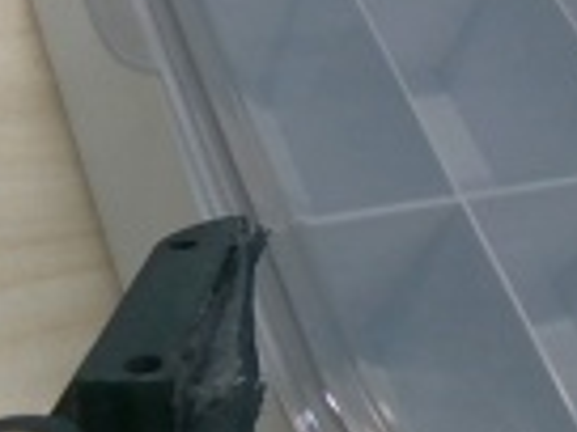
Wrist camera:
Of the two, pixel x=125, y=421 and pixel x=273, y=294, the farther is pixel x=273, y=294.
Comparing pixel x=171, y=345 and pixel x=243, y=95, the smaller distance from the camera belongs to pixel x=171, y=345.
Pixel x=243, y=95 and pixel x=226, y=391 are 7.2 centimetres apart.
